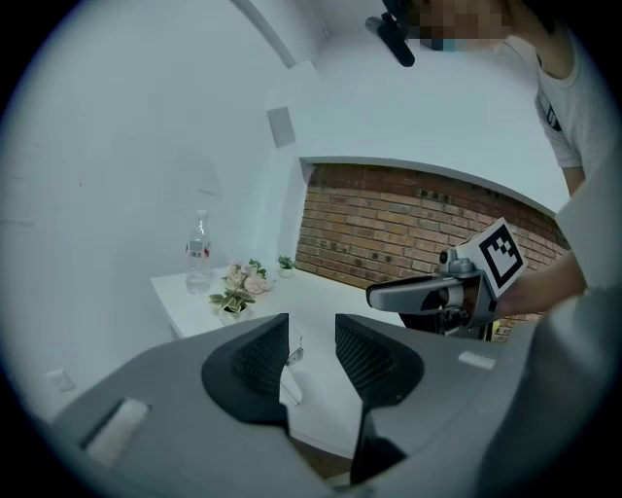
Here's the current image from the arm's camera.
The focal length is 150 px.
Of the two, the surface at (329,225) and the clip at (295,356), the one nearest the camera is the clip at (295,356).
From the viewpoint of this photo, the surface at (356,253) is 85.1 centimeters away.
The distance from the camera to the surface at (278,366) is 8.1 centimeters.
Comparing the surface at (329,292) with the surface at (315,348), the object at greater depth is the surface at (329,292).
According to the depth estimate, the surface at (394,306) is 14.9 centimeters from the camera.
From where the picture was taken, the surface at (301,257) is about 98.2 centimeters away.
